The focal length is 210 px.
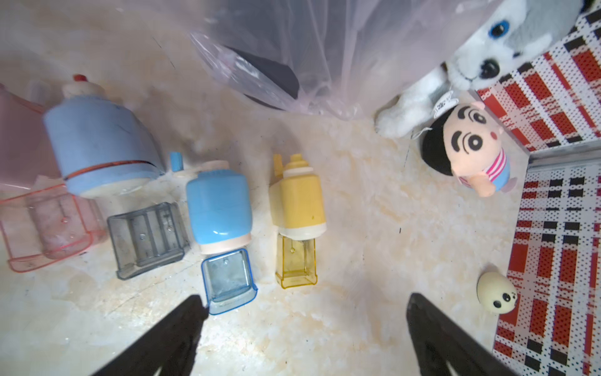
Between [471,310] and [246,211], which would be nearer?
[246,211]

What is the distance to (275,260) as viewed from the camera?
286 mm

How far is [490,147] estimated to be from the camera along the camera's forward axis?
12.95 inches

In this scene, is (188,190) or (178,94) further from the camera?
(178,94)

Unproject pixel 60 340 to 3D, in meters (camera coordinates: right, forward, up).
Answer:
(-0.236, 0.204, -0.140)

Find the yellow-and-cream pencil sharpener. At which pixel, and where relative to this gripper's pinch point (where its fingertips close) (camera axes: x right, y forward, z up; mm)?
(297, 201), offset (-6, 125, 35)

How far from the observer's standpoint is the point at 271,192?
272mm

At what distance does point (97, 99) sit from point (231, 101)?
0.142 m

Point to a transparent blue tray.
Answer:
[229,281]

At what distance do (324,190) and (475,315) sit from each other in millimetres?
398

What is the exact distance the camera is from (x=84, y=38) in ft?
0.761

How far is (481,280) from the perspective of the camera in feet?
1.390

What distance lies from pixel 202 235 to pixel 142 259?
0.335ft

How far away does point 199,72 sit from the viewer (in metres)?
0.272

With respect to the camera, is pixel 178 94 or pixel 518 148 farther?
pixel 518 148

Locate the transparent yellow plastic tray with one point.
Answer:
[296,262]

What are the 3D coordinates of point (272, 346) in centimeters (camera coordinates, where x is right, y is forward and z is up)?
(-4.1, 27.4, -19.6)

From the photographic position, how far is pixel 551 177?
1.818ft

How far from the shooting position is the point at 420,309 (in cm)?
8.3

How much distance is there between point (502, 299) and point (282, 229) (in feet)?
1.468
